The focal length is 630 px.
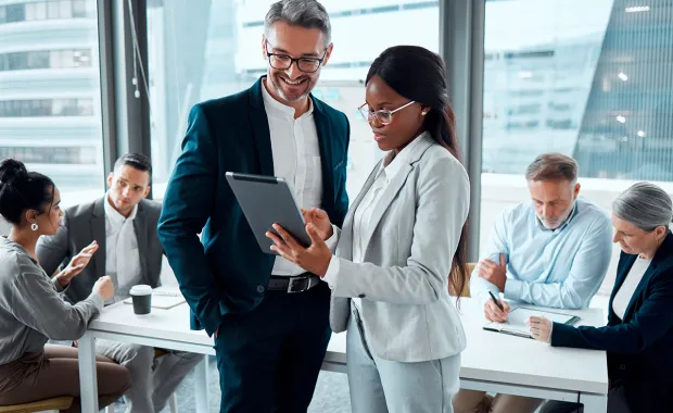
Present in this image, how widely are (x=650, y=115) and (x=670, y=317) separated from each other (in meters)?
1.76

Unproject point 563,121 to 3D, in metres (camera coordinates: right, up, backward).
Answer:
(1.30, 0.49, -3.60)

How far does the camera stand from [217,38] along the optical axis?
422cm

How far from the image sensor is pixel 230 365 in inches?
71.6

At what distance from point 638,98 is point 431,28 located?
1231 millimetres

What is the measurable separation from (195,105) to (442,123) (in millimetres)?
693

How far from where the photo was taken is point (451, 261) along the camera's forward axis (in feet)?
4.98

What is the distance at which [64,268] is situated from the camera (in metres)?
2.75

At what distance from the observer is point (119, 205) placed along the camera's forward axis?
3020 mm

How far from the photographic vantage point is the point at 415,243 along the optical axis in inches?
58.6

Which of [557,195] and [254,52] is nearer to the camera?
[557,195]

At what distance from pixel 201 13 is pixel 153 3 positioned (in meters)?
0.35

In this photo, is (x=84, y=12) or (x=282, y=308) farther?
(x=84, y=12)

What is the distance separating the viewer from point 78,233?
2.91 m

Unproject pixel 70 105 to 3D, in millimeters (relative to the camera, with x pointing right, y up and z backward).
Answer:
(-1514, 571, -3564)

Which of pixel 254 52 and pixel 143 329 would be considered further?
pixel 254 52

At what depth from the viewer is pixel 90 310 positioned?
7.77 ft

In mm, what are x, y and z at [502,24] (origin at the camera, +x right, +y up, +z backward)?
(964, 1059, -3654)

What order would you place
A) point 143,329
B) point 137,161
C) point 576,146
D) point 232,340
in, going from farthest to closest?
point 576,146 > point 137,161 > point 143,329 > point 232,340

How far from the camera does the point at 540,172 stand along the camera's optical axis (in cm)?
260

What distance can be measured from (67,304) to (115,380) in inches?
16.6

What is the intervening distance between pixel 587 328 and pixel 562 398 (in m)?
0.30

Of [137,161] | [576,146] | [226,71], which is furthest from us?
[226,71]
